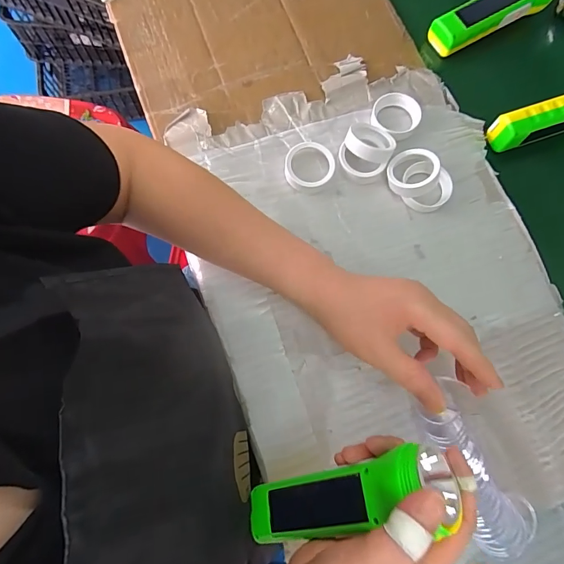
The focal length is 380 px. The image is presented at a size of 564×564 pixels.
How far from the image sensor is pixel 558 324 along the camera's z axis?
0.364 metres

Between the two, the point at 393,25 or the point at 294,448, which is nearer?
the point at 294,448

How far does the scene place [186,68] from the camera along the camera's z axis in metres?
0.440

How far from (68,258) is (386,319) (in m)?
0.201

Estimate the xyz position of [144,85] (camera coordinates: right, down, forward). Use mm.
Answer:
(-151, -216, 427)

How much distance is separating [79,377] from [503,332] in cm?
35.8

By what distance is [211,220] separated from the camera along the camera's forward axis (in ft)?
1.023

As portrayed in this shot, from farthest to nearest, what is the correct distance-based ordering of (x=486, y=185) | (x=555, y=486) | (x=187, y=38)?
(x=187, y=38)
(x=486, y=185)
(x=555, y=486)

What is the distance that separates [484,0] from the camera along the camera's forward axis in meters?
0.430

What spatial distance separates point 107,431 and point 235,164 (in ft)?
0.990

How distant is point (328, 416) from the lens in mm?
348

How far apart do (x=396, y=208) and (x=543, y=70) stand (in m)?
0.308

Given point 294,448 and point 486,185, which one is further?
point 486,185

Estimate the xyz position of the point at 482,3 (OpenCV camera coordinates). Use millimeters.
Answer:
(227, -316, 431)

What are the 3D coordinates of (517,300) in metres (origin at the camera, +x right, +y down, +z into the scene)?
(0.230, 0.018, 0.370)

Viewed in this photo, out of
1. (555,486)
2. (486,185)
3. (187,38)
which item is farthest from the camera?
(187,38)

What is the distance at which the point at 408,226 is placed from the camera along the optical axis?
1.293 feet

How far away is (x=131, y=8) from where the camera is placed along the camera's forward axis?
0.447 m

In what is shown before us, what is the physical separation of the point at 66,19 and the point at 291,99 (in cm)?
82.1

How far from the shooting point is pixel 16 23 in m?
0.931

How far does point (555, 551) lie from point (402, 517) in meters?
0.234

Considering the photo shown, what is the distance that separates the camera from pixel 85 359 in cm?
17.1

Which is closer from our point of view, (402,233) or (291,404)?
(291,404)
